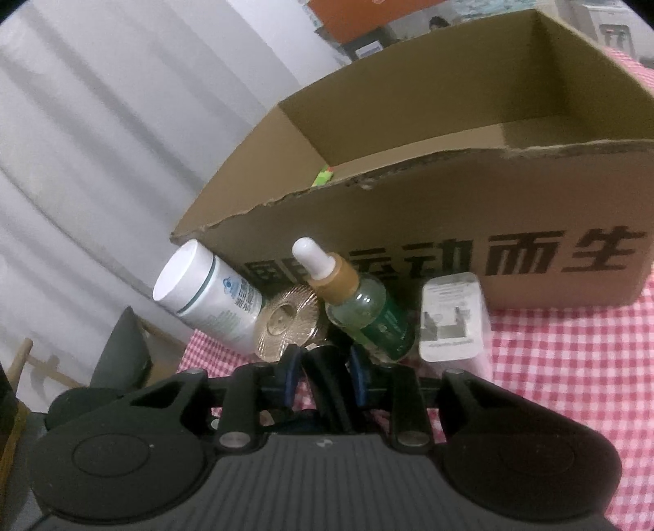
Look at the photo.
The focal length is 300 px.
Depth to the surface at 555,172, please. Around 7.1 centimeters.
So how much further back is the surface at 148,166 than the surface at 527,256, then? About 82.4 centimeters further away.
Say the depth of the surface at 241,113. About 115.6 centimeters from the camera.
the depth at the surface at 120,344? Somewhere near 65.4 centimeters.
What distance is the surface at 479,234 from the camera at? Approximately 10.7 centimeters.
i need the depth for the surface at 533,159 Somewhere near 7.1 centimeters.
